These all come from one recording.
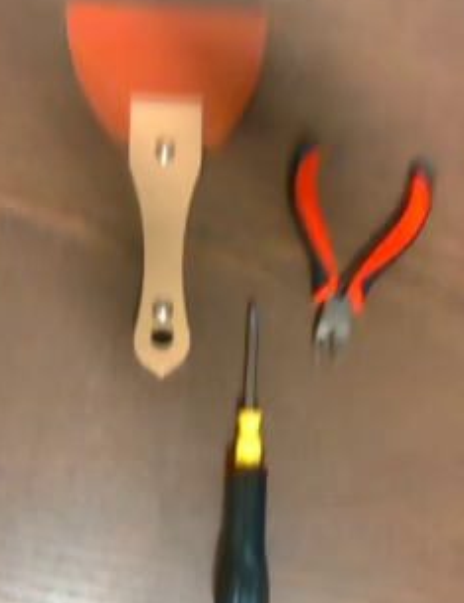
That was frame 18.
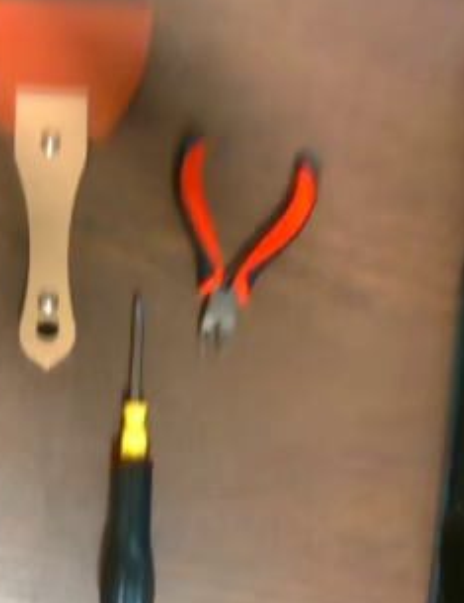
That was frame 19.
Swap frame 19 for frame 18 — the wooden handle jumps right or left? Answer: right
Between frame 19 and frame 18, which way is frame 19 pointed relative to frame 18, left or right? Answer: right
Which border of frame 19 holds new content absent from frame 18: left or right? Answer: right
